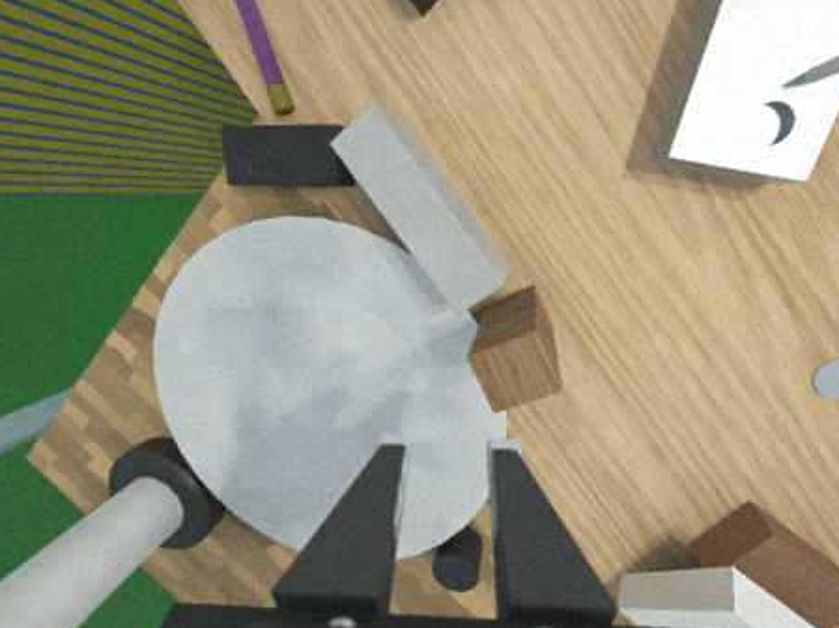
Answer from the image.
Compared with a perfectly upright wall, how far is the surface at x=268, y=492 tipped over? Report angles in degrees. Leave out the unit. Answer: 69
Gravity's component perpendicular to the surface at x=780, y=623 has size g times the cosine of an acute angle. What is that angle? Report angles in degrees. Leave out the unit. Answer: 62
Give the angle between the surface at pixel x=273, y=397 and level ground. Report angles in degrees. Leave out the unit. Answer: 0
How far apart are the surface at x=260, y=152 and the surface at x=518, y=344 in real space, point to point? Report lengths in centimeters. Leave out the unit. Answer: 17.0
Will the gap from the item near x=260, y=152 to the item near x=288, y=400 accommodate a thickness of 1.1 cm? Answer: Yep
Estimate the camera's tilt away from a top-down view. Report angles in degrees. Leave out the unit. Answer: 23
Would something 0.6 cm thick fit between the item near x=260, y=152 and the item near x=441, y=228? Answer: Yep
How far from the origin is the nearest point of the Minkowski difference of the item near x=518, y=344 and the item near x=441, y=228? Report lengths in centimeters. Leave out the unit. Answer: 1.1
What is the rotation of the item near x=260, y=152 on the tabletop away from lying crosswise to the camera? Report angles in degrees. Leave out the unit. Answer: 0
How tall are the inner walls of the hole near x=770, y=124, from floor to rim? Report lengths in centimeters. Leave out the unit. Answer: 0.7
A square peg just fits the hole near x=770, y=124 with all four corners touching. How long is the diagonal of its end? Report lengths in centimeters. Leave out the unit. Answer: 1.7
